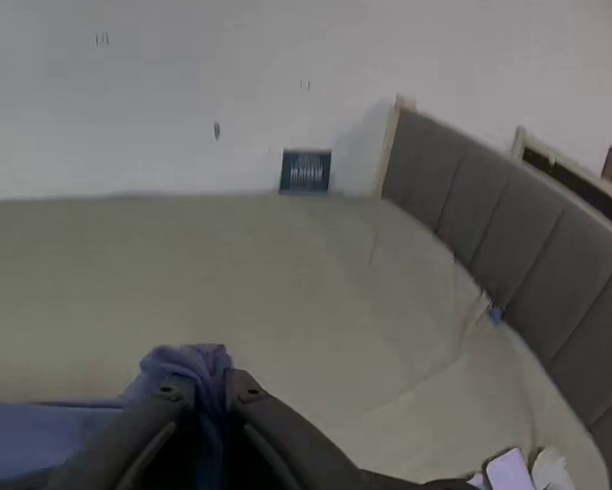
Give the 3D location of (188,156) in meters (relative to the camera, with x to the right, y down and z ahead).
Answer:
(-0.359, -0.276, 0.952)

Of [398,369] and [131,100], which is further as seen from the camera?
[131,100]

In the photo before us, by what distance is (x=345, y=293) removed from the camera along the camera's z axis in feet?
2.42

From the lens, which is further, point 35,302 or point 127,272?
point 127,272

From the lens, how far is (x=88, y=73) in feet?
2.31

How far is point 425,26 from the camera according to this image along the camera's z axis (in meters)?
0.99

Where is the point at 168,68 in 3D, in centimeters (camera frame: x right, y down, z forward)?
(-36.9, -51.0, 79.1)

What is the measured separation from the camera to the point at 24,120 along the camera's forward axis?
0.68 meters

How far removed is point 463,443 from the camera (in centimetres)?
45.7

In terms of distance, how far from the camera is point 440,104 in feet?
3.84

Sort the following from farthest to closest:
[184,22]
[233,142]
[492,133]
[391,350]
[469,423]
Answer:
1. [492,133]
2. [233,142]
3. [184,22]
4. [391,350]
5. [469,423]

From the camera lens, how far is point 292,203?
110.8 cm

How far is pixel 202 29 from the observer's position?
2.524 ft

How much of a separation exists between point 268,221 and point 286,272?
253 mm

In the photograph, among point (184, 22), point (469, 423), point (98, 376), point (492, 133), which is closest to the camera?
point (98, 376)

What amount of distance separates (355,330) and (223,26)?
86.1 centimetres

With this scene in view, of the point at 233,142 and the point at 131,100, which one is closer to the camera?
the point at 131,100

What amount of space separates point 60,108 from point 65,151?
13.9 centimetres

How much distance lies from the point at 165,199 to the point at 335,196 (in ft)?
2.00

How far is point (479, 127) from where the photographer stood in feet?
4.27

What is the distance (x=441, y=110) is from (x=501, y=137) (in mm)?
443

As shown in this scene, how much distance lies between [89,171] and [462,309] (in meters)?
1.10

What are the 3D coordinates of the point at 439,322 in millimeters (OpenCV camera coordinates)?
(294, 165, 679)
